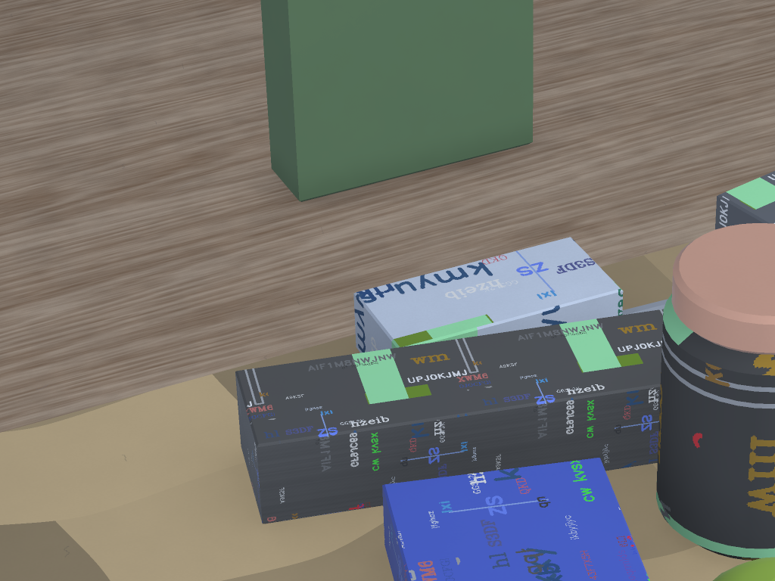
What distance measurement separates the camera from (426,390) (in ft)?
2.828

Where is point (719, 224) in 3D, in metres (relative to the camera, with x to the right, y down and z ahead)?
(0.124, -0.025, 0.898)

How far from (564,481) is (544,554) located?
41 millimetres

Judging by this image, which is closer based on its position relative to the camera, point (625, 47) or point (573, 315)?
point (573, 315)

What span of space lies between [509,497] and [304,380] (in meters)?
0.095

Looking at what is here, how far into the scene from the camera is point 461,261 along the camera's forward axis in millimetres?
2272

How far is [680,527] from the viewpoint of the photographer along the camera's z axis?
2.738ft

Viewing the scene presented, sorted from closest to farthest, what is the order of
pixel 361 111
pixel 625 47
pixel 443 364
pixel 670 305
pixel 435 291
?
pixel 670 305 < pixel 443 364 < pixel 435 291 < pixel 361 111 < pixel 625 47

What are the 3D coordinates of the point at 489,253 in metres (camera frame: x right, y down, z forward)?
(0.096, -0.035, 2.282)

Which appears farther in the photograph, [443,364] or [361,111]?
[361,111]

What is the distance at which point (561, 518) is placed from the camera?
2.657 feet

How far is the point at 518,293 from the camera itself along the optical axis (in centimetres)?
93.0

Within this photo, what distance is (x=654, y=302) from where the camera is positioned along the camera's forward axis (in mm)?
960

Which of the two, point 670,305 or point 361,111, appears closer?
point 670,305

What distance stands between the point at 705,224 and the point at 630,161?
5.50 inches

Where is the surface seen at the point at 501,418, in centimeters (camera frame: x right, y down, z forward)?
(4.0, 4.5, 85.4)

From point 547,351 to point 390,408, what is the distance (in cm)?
6.7

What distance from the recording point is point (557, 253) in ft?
3.128

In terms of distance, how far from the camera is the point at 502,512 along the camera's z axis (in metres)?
0.814

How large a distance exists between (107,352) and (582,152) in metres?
0.563

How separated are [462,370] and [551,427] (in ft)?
0.129

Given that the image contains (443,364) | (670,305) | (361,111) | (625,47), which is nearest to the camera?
(670,305)

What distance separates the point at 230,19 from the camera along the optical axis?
2.719 meters
